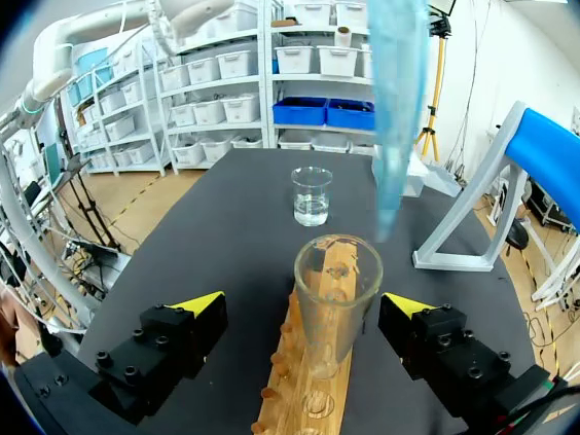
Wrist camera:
**Question:** Which is farther away in this picture, the spot at pixel column 186, row 134 or the spot at pixel column 197, row 105? Reply in plain English.
**Answer:** Of the two, the spot at pixel column 186, row 134 and the spot at pixel column 197, row 105, the farther is the spot at pixel column 186, row 134.

**Question:** Which is farther away in this picture, the spot at pixel column 274, row 46 or the spot at pixel column 159, row 84? Reply in plain English.
**Answer:** Of the two, the spot at pixel column 274, row 46 and the spot at pixel column 159, row 84, the farther is the spot at pixel column 159, row 84.

**Question:** Which is farther away in this picture, the spot at pixel column 321, row 67 or the spot at pixel column 264, row 124? Reply in plain English.
**Answer:** Of the two, the spot at pixel column 321, row 67 and the spot at pixel column 264, row 124, the farther is the spot at pixel column 264, row 124.

**Question:** Find the distance between the spot at pixel column 466, row 98 and the camera. (in metres) Reply in plain English.
**Answer:** From where the picture was taken, the spot at pixel column 466, row 98 is about 1.46 m away.

**Question:** What's the straight distance from the spot at pixel column 264, row 124 over to the spot at pixel column 197, row 105? (in metres) Reply in plain English.
**Answer:** The actual distance between the spot at pixel column 264, row 124 and the spot at pixel column 197, row 105 is close to 0.69 m.

